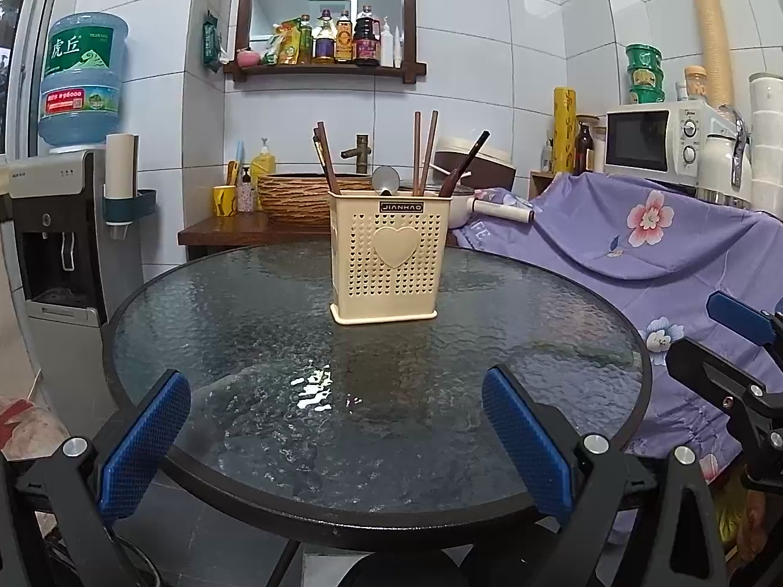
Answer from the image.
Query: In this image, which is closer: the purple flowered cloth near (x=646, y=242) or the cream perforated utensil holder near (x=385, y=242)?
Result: The cream perforated utensil holder is nearer the lens.
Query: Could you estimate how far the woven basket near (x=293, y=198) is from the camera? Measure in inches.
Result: About 39.3in.
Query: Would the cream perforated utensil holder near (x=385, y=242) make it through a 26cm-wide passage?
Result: Yes
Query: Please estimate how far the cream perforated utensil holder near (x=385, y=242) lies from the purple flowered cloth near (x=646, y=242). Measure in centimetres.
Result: Straight line: 77.0cm.
